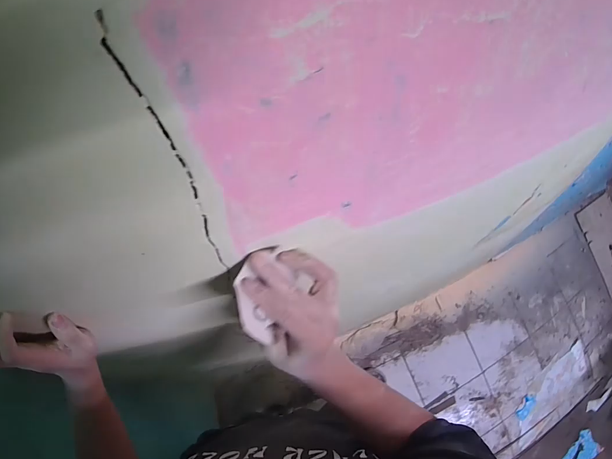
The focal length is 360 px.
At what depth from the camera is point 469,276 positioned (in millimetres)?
1540

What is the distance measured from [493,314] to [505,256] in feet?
1.02

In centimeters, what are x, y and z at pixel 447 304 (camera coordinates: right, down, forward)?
(63.7, 33.2, 148.9)

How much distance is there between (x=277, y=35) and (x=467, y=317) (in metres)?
1.60

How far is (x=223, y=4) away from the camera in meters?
0.11

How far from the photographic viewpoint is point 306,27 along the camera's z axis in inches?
5.17

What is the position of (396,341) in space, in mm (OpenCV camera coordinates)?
(399, 473, 1455)

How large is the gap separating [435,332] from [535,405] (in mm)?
669

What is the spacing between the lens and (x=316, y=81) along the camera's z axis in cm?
16.3

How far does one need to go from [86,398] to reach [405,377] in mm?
1326

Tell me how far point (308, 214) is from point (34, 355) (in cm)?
28.7

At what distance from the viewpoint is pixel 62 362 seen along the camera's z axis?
27.8 cm

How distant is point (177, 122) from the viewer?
149 millimetres

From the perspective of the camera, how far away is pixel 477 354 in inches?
54.96

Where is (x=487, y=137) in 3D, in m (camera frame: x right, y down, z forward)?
(0.180, -0.084, 0.310)

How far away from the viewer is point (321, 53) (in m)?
0.15

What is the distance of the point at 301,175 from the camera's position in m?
0.23
